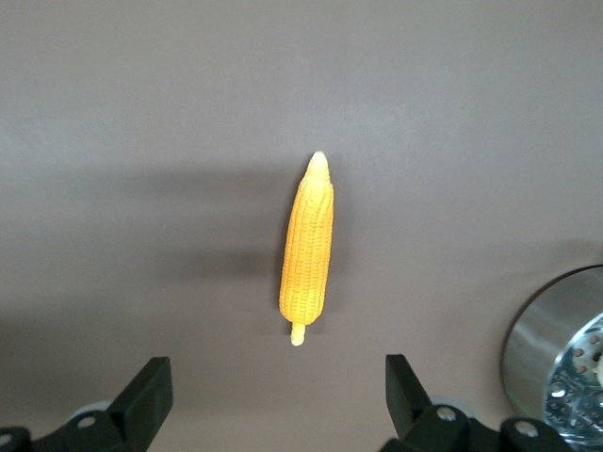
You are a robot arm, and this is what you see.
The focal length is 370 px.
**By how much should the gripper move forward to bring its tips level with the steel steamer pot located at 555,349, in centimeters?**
~18.2 centimeters

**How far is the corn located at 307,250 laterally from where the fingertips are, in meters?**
right by 0.017 meters

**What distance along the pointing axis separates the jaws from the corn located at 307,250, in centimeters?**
~21.1 centimeters

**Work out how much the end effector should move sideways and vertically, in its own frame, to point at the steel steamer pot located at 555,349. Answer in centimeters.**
right by 26.1 centimeters / down by 8.3 centimeters

